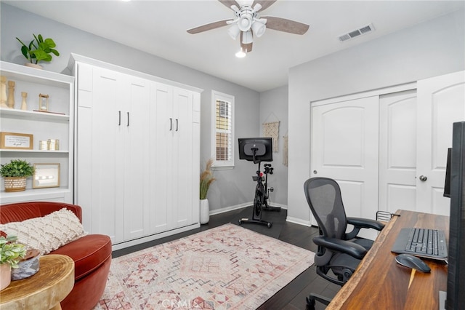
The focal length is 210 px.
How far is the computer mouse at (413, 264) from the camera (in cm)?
85.5
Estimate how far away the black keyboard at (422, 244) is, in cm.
106.0
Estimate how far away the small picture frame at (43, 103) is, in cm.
243.2
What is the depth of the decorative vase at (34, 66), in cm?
224.0
